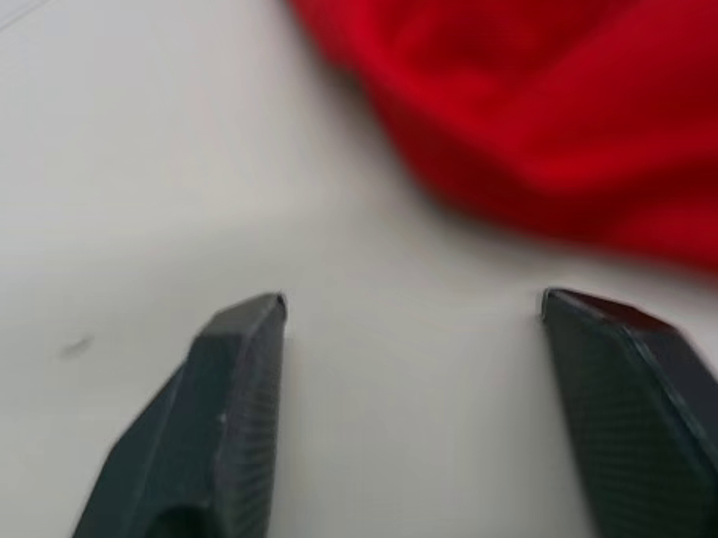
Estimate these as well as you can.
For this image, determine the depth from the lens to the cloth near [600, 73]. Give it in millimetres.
approx. 96 mm
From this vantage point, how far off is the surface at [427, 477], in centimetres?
approx. 9.2 cm
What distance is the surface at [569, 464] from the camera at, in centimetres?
approx. 9.2 cm
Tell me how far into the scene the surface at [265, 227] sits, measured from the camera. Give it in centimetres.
approx. 10.9 cm
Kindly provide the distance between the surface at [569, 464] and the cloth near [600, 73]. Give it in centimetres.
approx. 6.0 cm
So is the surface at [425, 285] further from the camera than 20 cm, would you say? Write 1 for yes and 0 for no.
0
